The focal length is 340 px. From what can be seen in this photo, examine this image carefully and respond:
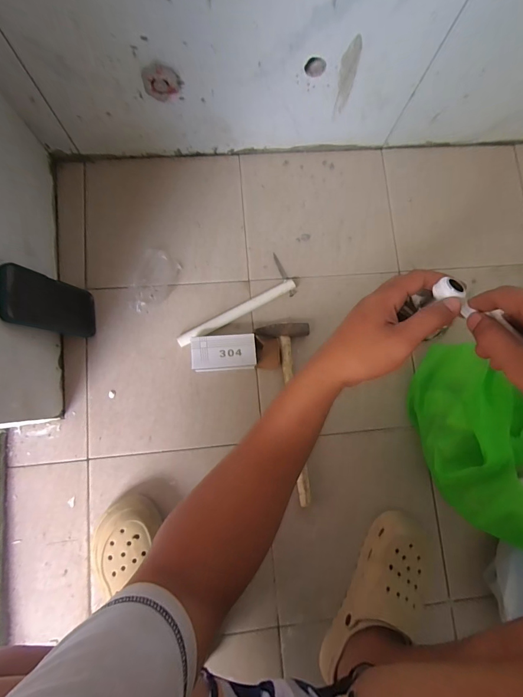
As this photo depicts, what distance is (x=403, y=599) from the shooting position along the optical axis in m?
0.520

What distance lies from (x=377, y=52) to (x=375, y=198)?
0.789 ft

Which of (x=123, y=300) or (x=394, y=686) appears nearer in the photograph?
(x=394, y=686)

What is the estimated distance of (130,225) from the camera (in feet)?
2.083

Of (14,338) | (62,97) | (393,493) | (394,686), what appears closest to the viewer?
(394,686)

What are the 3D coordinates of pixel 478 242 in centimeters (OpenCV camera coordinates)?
(45.0, -22.0, 71.1)

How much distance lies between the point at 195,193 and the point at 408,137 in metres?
0.433

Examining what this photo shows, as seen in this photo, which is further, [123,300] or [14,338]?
[123,300]

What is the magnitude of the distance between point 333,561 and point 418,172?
30.44 inches

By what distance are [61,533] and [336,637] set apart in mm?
468

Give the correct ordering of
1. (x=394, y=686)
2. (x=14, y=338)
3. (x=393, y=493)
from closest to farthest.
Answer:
1. (x=394, y=686)
2. (x=14, y=338)
3. (x=393, y=493)

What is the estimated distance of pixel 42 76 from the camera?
485 mm

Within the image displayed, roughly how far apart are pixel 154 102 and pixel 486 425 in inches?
27.04

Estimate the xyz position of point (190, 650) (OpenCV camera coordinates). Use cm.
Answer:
(-5.3, 22.8, 25.9)

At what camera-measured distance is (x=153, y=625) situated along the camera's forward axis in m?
0.244

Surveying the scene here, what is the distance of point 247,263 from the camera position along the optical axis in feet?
2.147

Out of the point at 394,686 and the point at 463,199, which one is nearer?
the point at 394,686

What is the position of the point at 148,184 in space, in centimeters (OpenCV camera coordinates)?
(-21.6, -31.3, 65.4)

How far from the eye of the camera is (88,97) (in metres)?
0.527

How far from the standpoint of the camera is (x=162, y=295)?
2.022ft

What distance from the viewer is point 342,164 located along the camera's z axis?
27.77 inches

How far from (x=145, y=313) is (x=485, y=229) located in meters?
0.709

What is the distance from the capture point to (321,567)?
584mm
